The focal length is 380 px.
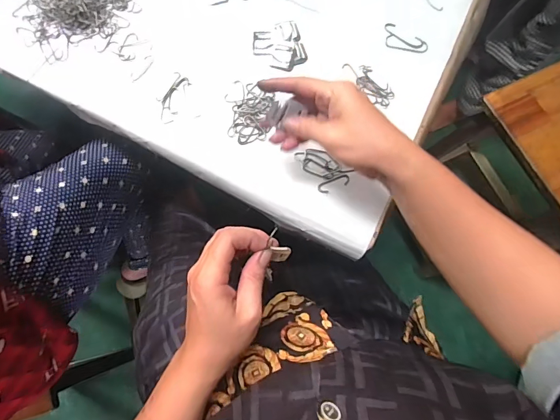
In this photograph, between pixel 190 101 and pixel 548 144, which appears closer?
pixel 190 101

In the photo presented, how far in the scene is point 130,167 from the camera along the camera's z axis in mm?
575

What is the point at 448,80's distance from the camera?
0.491m

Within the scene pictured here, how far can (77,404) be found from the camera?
113.6cm

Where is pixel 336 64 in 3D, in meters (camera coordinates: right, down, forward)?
(0.069, -0.184, 0.475)

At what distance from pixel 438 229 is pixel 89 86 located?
42.3 cm

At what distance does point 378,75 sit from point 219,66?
0.198 meters

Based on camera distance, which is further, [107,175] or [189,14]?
[107,175]

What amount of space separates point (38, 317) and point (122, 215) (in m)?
0.185

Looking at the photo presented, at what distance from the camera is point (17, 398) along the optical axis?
0.471m

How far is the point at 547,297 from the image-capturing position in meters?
0.308

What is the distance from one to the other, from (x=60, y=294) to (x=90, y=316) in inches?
28.98

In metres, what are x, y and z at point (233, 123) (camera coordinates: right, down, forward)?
(-0.058, -0.105, 0.446)

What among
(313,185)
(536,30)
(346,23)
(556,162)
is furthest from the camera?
(536,30)

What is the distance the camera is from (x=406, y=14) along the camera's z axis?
19.60 inches

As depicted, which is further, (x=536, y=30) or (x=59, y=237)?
(x=536, y=30)

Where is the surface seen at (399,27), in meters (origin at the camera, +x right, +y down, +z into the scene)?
(0.150, -0.236, 0.492)

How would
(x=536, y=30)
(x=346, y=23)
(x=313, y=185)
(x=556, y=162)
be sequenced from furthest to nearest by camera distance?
1. (x=536, y=30)
2. (x=556, y=162)
3. (x=346, y=23)
4. (x=313, y=185)

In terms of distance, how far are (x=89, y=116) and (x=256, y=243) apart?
0.291 metres

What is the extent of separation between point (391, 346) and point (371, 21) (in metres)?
0.391

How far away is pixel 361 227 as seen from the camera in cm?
44.0

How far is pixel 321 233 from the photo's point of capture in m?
0.439

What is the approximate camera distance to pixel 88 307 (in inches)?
43.78
